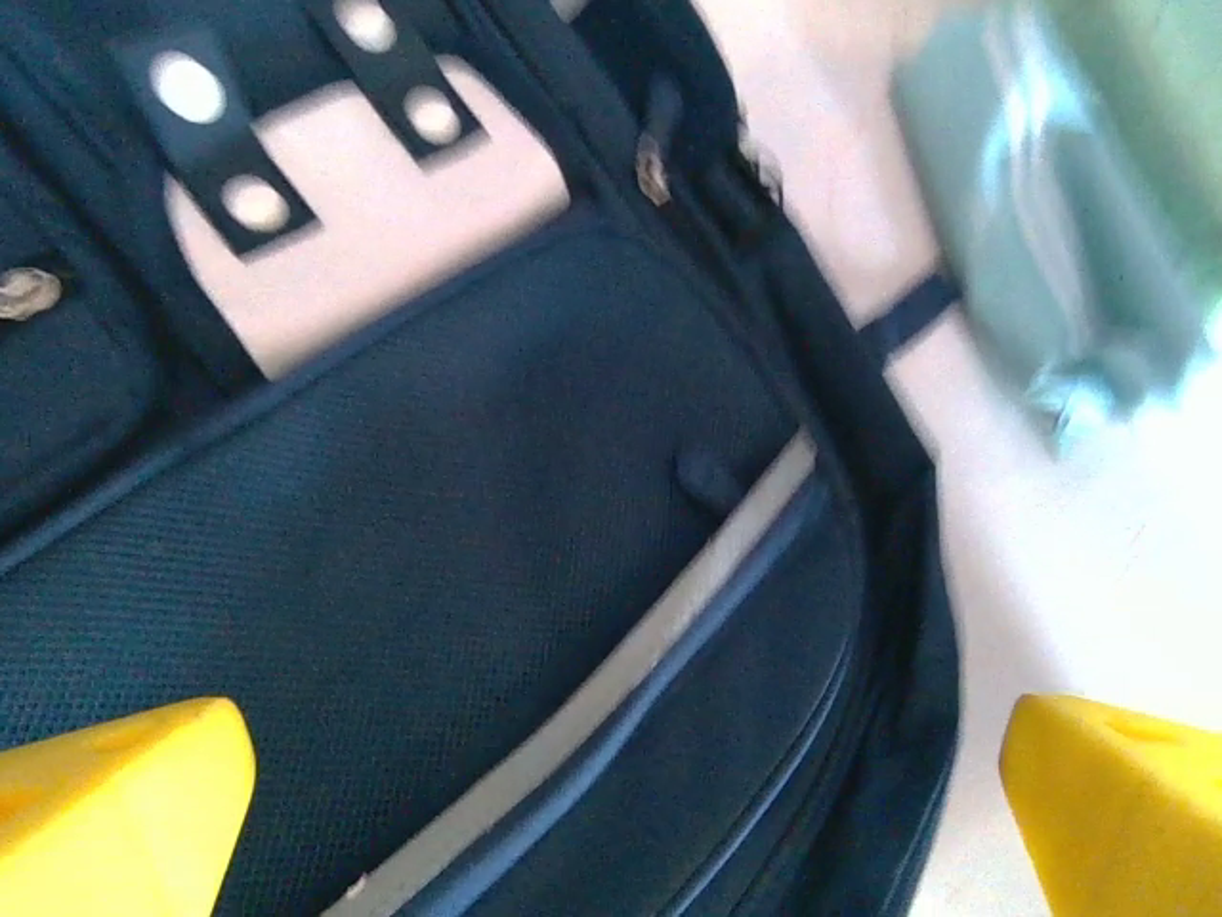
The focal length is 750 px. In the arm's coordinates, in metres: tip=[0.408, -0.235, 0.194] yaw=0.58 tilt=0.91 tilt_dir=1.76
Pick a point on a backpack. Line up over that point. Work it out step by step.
Backpack: pixel (541, 543)
Going straight down, the gripper lands at: (443, 734)
Error right in the picture ≈ 0.023 m
Error up in the picture ≈ 0.047 m
Picture right, in the arm's axes = (cos(yaw), sin(yaw)) = (cos(0.58), sin(0.58)) = (0.836, 0.548)
Picture up, in the arm's axes = (-sin(yaw), cos(yaw)) = (-0.548, 0.836)
Move = error right × picture right + error up × picture up = 0.023 × (0.836, 0.548) + 0.047 × (-0.548, 0.836) = (-0.007, 0.052) m
Target = tip + move = (0.408, -0.235) + (-0.007, 0.052) = (0.401, -0.183) m
Length of the move = √((-0.007)² + 0.052²) = 0.052 m
Already lined up (within 0.02 m)? 0.052 ≥ 0.02, so no
